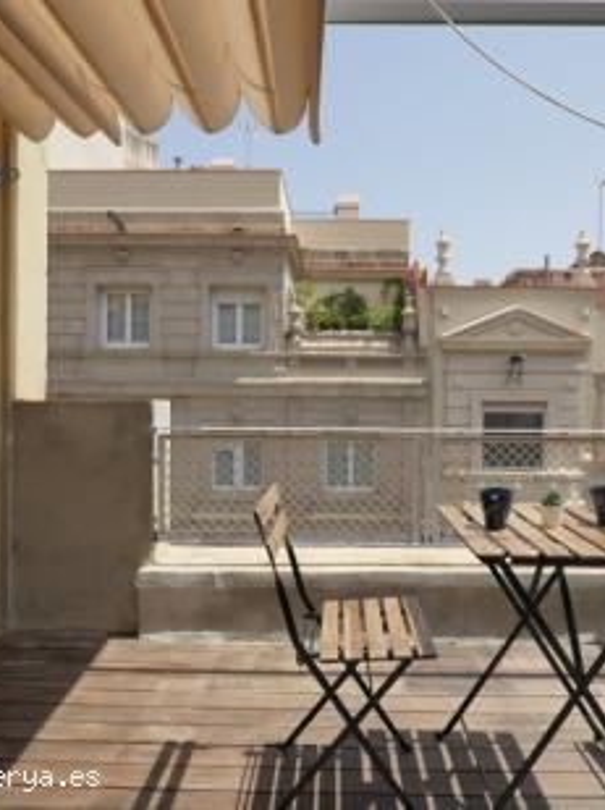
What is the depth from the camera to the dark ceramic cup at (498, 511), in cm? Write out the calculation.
Edges: (496, 486), (496, 531)
Real size across the line of sight ≈ 16.5 cm
Apparent size = 531 − 486 = 45 px
Focal length ≈ 860 px
Depth = focal length × real size / apparent size = 860 × 16.5 / 45 = 315.3 cm
